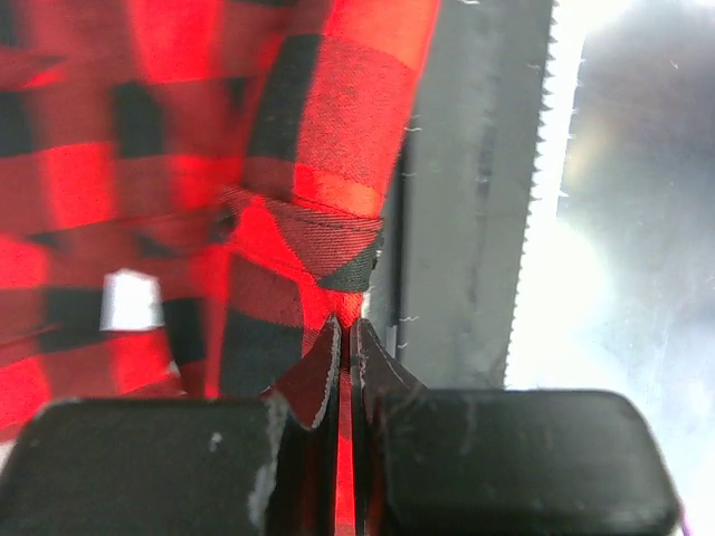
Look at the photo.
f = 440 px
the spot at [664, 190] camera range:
381 mm
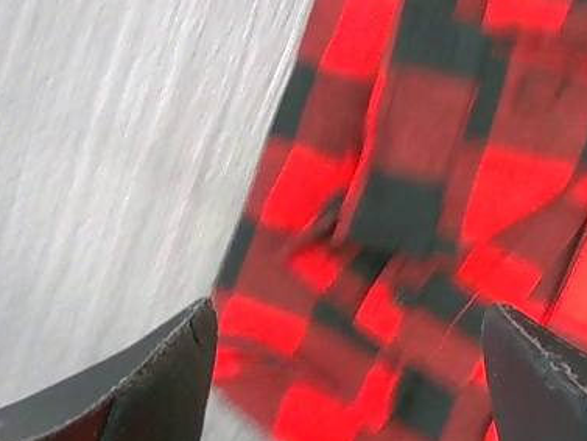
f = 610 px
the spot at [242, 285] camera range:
305 mm
